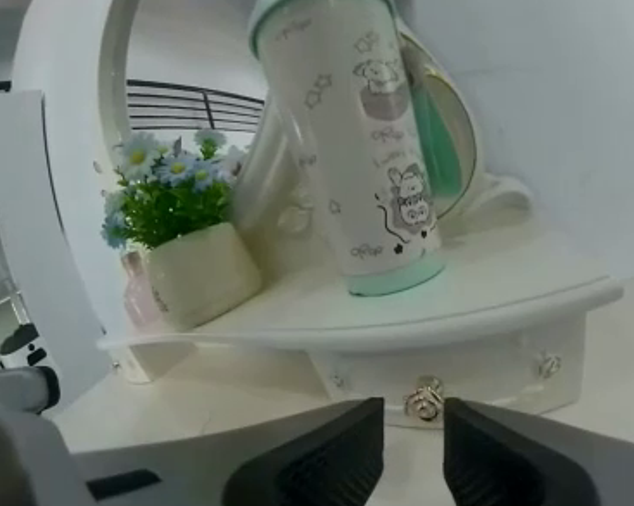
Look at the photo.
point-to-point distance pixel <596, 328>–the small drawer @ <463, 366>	15 cm
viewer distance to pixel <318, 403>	21 cm
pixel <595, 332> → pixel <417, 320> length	18 cm
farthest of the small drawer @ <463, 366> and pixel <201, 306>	pixel <201, 306>
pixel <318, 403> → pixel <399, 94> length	23 cm
